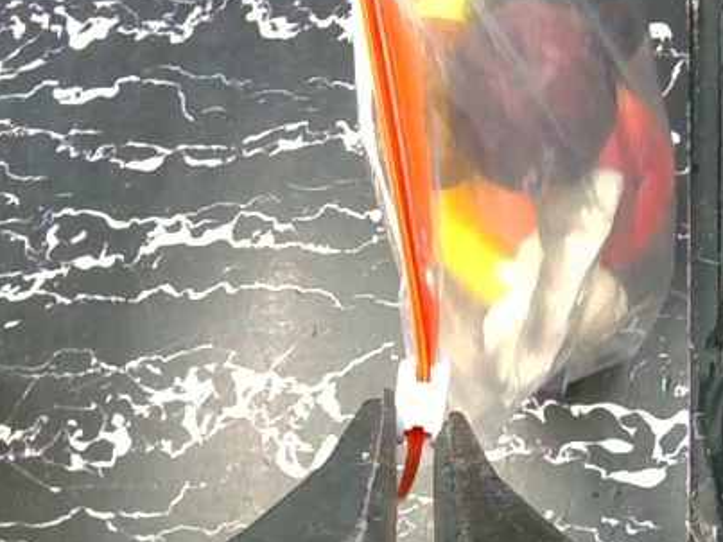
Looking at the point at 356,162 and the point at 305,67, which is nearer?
the point at 356,162

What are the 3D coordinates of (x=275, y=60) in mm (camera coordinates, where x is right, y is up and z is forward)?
(-54, 137, 523)

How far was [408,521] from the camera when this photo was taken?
0.39 m

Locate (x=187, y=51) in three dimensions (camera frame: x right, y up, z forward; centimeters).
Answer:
(-11.6, 14.8, 54.8)

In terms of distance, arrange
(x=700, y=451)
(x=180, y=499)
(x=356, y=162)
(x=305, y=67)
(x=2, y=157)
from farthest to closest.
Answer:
(x=2, y=157), (x=305, y=67), (x=356, y=162), (x=180, y=499), (x=700, y=451)

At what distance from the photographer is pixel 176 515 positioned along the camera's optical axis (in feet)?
1.40

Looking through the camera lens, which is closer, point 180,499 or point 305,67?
point 180,499

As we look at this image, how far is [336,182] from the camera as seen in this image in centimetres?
47.5

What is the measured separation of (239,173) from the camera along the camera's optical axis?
498 mm

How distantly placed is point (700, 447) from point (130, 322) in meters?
0.33

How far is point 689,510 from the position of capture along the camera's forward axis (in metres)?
0.35

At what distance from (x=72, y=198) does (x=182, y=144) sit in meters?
0.08

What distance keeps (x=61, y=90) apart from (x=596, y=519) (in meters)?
0.46

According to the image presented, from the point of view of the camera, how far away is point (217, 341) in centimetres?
45.8

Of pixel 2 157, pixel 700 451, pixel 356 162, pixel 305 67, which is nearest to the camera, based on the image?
pixel 700 451

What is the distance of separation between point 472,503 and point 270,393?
0.35 metres

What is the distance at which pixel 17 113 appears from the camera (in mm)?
573

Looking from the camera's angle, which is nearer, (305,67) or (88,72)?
(305,67)

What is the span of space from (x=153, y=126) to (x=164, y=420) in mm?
200

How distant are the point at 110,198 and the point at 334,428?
0.730 ft

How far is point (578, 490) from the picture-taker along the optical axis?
368 mm

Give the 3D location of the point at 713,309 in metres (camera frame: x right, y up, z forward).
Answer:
(0.180, -0.020, 0.383)

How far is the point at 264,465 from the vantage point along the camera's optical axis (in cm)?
42.2
